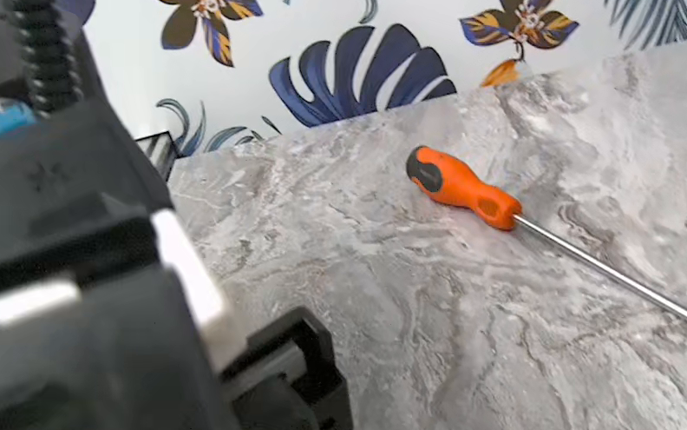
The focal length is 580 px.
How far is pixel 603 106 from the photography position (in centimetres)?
54.8

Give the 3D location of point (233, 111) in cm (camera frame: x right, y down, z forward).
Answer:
(-12.7, -10.9, 70.9)

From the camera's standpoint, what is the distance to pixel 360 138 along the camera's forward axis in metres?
0.594

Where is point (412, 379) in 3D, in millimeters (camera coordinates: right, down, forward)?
(39, 86, 317)

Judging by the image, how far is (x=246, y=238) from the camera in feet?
1.579

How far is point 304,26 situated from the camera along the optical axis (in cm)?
67.3

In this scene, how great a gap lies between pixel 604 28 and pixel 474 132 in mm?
268

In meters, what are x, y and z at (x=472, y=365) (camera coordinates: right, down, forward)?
(0.072, 0.079, 0.316)

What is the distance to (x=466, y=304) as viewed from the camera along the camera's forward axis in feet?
1.176

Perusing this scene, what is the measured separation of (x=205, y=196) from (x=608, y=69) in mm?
430

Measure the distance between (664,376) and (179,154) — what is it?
0.588m

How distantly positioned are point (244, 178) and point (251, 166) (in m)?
0.025

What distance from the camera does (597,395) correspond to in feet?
0.922

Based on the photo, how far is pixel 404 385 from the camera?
315 mm

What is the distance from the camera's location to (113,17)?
653 mm

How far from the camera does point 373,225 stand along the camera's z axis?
0.458 m
